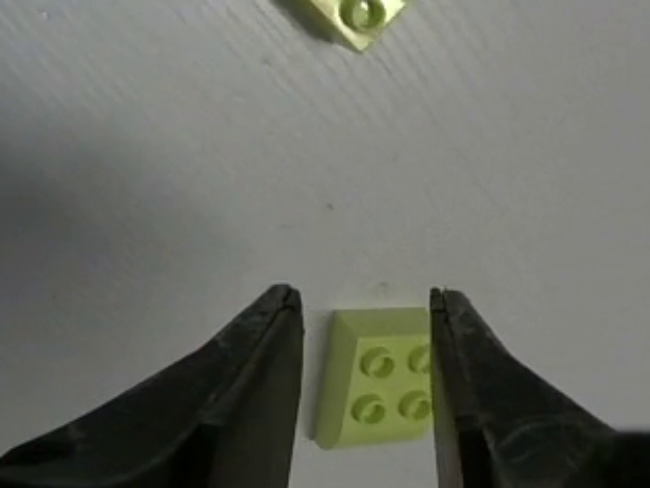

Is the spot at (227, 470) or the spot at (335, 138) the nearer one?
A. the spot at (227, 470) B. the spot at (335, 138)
A.
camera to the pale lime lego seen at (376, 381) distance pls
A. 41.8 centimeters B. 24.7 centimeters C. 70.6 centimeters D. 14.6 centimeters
B.
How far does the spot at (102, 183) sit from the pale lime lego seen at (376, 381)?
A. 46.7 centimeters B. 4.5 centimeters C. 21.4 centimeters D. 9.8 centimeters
D.
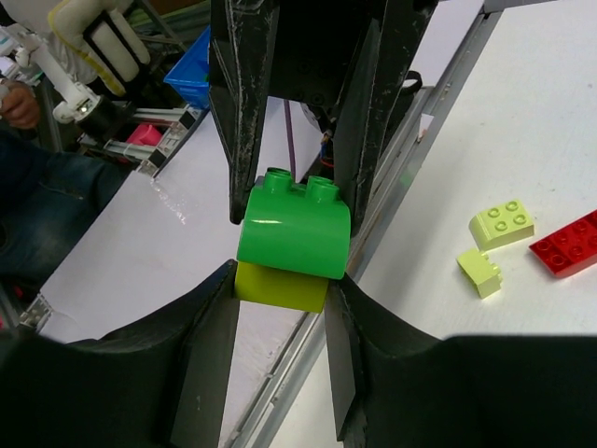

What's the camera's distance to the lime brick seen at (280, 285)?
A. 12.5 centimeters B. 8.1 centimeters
A.
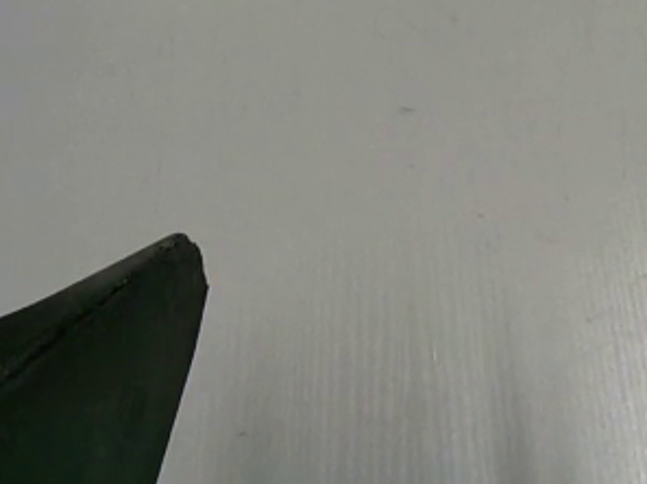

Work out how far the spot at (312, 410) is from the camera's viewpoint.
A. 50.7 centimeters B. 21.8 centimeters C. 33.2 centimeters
C.
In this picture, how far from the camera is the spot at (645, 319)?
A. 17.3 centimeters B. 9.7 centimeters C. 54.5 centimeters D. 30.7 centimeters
D.
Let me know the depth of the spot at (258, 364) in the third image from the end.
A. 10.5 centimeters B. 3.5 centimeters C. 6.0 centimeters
A.
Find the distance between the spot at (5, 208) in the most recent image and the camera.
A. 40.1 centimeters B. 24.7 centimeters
A.
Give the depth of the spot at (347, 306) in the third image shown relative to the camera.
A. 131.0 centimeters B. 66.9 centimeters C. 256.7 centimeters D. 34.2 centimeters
D.
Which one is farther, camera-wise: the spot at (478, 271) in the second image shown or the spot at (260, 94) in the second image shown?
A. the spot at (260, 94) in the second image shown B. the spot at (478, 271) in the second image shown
B.
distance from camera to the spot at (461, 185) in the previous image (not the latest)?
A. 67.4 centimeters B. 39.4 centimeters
B.
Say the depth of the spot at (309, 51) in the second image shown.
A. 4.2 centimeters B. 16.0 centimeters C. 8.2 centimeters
B.
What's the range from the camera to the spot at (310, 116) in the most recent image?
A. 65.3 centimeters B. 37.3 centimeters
B.
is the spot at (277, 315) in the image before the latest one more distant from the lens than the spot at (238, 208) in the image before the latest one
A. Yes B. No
A.
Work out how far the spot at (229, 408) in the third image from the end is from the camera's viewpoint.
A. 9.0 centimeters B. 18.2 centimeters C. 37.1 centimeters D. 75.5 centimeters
A.
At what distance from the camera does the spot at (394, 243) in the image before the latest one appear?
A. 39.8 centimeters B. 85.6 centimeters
A.
